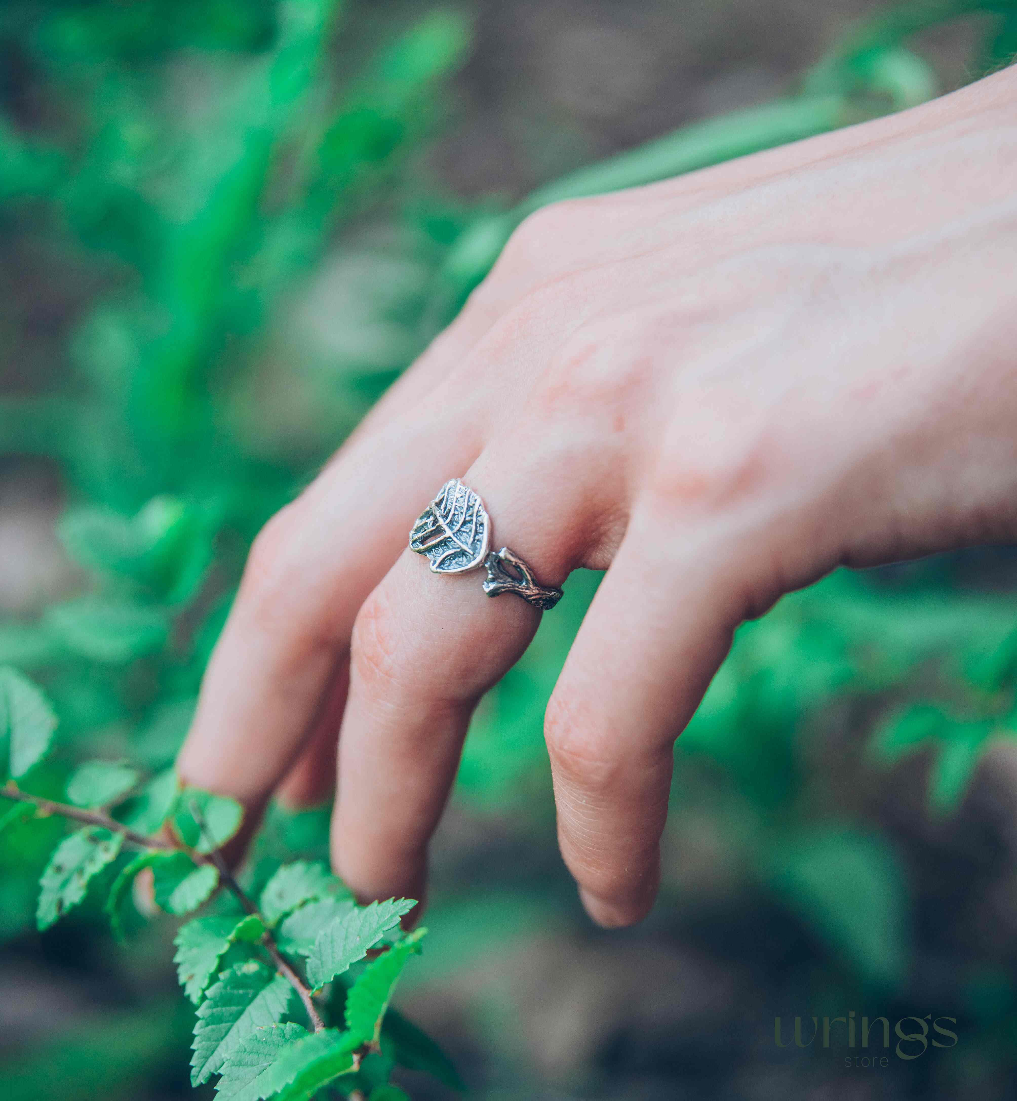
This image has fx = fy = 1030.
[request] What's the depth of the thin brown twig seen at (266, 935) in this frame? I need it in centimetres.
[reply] 12.4
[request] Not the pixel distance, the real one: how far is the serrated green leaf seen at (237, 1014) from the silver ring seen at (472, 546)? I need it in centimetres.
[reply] 6.0
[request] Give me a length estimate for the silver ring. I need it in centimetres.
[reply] 2.0
